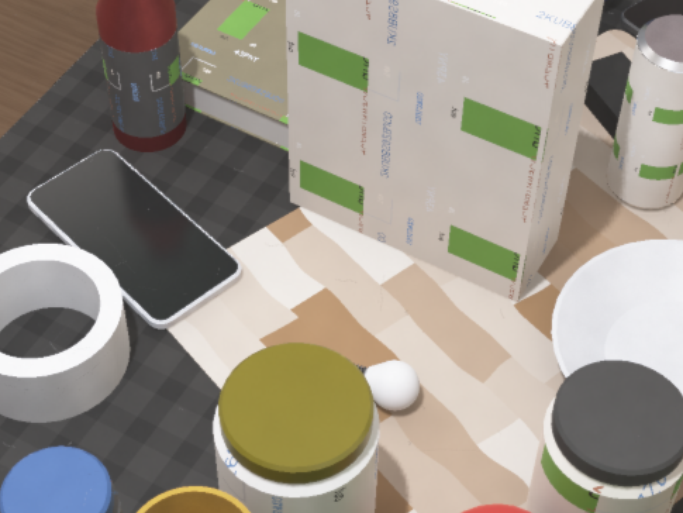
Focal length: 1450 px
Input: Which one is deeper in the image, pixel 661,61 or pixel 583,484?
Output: pixel 661,61
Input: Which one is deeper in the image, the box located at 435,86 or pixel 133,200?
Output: pixel 133,200
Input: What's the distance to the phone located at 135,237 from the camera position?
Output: 37.8 inches
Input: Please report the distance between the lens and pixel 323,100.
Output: 35.5 inches
